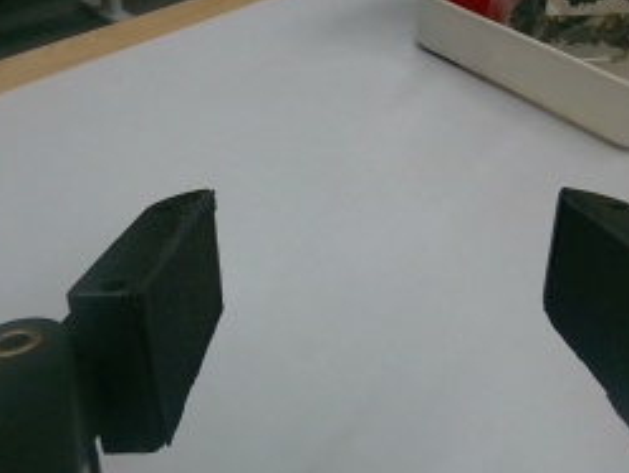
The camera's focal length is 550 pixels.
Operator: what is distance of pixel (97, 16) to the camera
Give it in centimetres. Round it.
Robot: 186 centimetres
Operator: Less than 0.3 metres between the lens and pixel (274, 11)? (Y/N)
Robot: N
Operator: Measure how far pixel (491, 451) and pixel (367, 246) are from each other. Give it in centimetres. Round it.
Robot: 12 centimetres
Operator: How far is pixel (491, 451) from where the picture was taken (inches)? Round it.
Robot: 9 inches
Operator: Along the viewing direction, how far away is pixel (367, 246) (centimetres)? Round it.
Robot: 30 centimetres
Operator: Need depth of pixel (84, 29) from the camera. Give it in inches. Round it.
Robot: 72 inches
